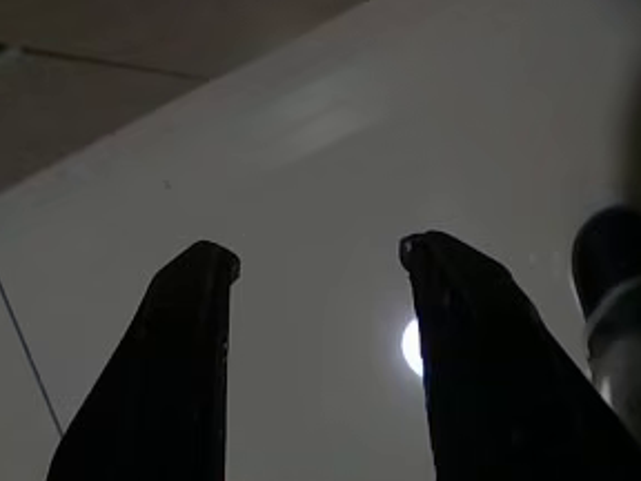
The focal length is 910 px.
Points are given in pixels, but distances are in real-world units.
Please determine how far apart the point at x=190, y=125 and the point at x=214, y=424 are. Tell me briefly.
Answer:
That's roughly 62.7cm.
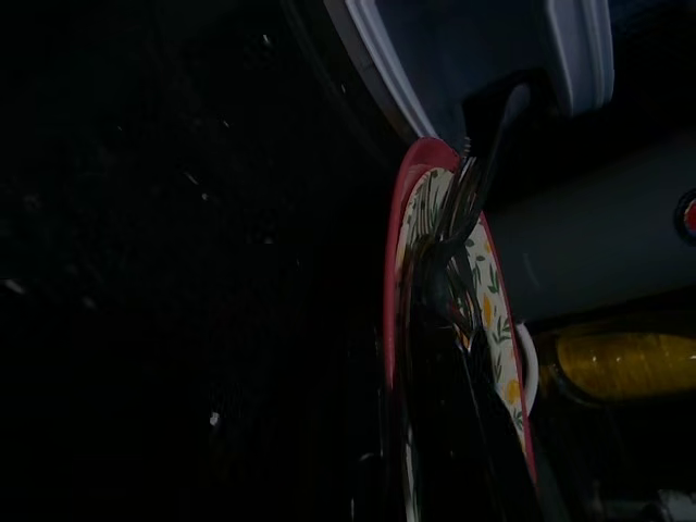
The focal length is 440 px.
Please determine how far apart the point at x=415, y=255 and the point at x=600, y=498 are. Tell me briefly.
Answer:
That's roughly 57.7cm.
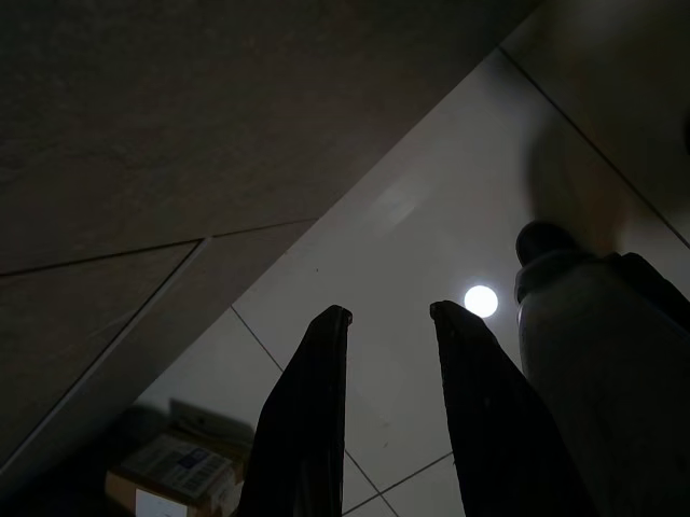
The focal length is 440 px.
Please determine how far apart the point at x=242, y=320 and the point at x=271, y=28 are. Tell me briefly.
Answer:
That's roughly 64.5cm.
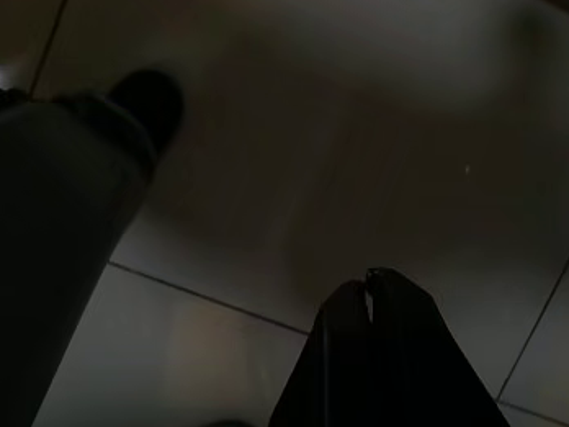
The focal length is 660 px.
Please determine how far apart the point at x=228, y=411 and the point at x=103, y=4 are. Tell me briefly.
Answer:
That's roughly 40.4cm.
